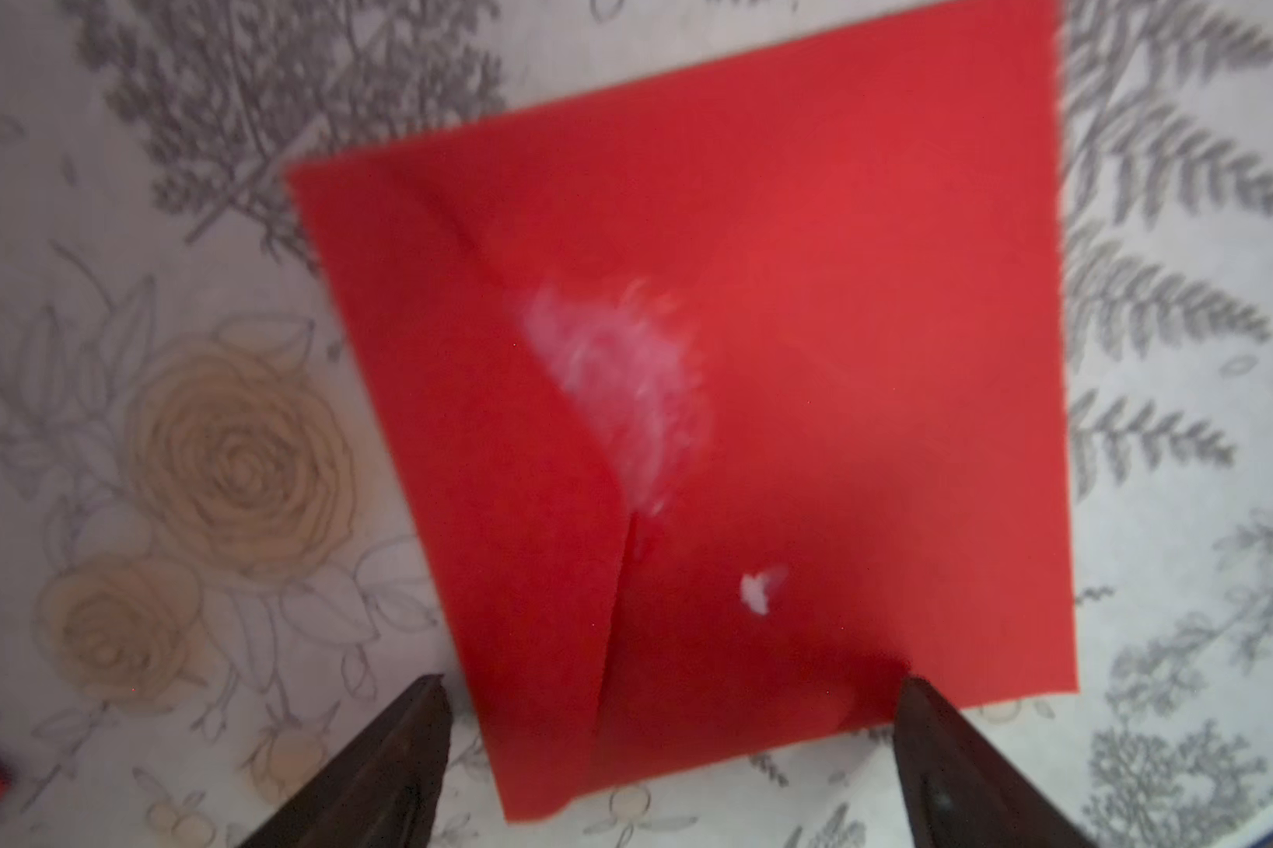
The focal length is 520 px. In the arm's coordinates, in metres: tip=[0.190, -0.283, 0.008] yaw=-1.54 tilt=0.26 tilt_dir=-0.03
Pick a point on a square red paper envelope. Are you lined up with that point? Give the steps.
Square red paper envelope: at (698, 295)
Going straight down, the gripper lands at: (683, 694)
Offset right in the picture ~ 0.002 m
Offset up in the picture ~ 0.067 m
Picture right, in the arm's axes = (cos(yaw), sin(yaw)) = (cos(-1.54), sin(-1.54)) = (0.031, -1.000)
Picture up, in the arm's axes = (-sin(yaw), cos(yaw)) = (1.000, 0.031)
Move = offset right * picture right + offset up * picture up = 0.002 * (0.031, -1.000) + 0.067 * (1.000, 0.031) = (0.067, 0.000) m
Target = tip + move = (0.190, -0.283) + (0.067, 0.000) = (0.257, -0.283) m
Distance to move = sqrt(0.067**2 + 0.000**2) = 0.067 m
Lined up (within 0.02 m)? 0.067 >= 0.02, so no
